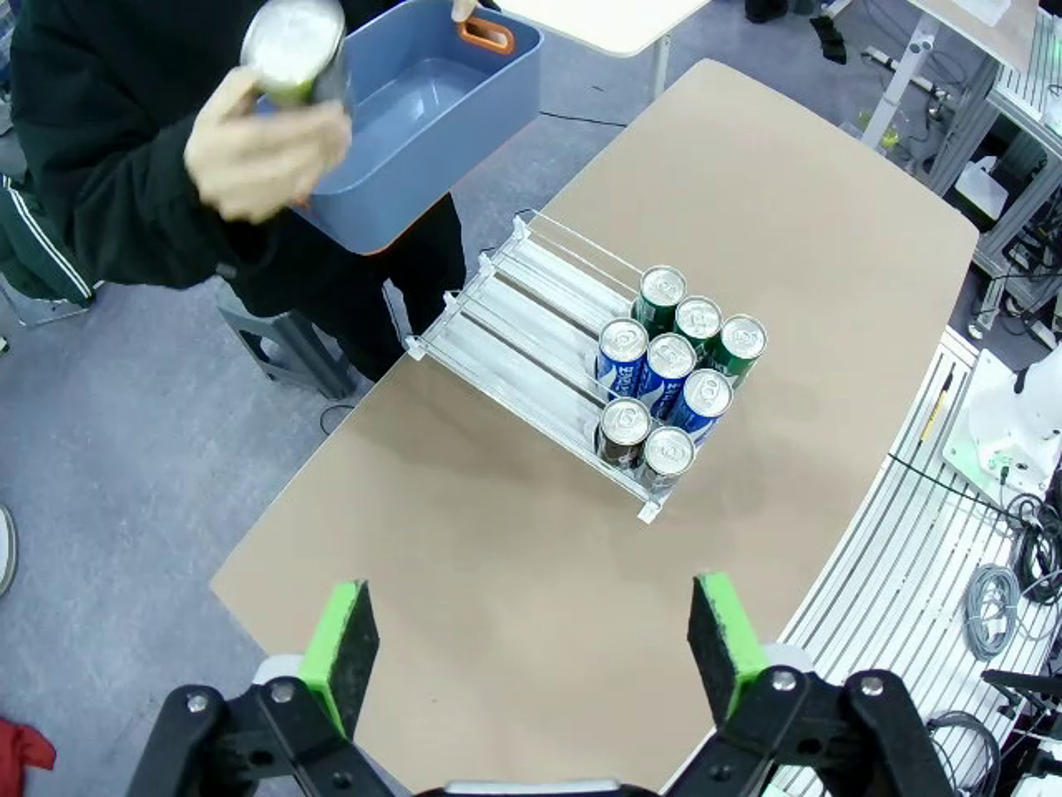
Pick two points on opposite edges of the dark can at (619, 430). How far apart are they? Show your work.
Physical size ≈ 4.7 cm
Endpoints: (600, 424), (644, 439)
Size in the image = √((644 - 600)² + (439 - 424)²) = 46 px
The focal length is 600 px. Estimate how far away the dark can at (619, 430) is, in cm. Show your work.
Distance from the camera = focal length × physical size / size in the image = 600 × 4.7 / 46 = 61.3 cm
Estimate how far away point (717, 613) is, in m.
0.121
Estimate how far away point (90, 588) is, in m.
1.530
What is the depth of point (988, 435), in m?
0.776
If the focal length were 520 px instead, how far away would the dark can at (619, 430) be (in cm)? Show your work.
Distance from the camera = focal length × physical size / size in the image = 520 × 4.7 / 46 = 53.1 cm
